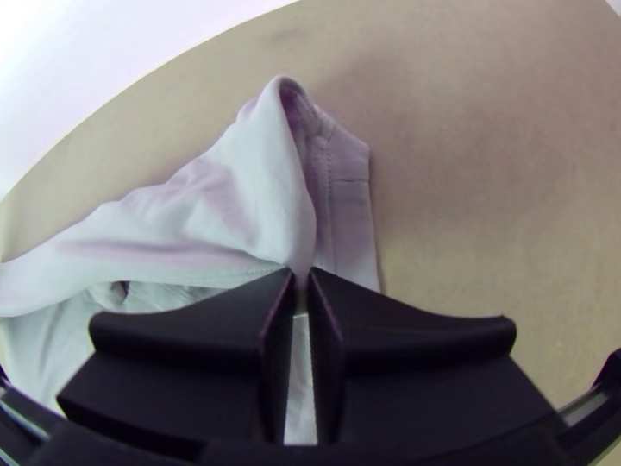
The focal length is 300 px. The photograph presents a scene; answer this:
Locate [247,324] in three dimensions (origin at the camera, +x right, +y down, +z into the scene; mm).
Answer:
(-11, 17, 52)

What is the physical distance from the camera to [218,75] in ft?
0.618

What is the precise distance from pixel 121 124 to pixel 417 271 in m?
0.266

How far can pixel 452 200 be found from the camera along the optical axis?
0.424ft

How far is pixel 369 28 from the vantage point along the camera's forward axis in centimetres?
15.7

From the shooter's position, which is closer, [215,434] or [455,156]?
[215,434]

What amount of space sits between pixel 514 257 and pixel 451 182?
49 millimetres

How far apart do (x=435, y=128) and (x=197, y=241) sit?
5.20 inches

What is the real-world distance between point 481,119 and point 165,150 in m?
0.207

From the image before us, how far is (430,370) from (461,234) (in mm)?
101

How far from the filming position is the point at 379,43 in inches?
6.02

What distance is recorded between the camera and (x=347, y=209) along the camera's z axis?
0.447ft

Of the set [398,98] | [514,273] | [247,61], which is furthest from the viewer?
[247,61]

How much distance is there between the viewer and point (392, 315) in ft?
0.194

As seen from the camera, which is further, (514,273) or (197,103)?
(197,103)

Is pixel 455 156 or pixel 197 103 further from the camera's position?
pixel 197 103

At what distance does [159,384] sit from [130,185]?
0.683 ft

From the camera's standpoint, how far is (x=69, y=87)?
0.714 ft

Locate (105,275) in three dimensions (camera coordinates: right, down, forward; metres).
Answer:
(-0.131, 0.032, 0.157)

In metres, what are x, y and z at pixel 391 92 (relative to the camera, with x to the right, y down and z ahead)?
(0.045, -0.076, 0.146)

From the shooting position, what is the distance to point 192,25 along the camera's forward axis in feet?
0.663

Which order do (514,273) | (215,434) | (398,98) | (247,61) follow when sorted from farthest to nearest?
(247,61) → (398,98) → (514,273) → (215,434)

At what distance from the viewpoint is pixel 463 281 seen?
0.123 metres
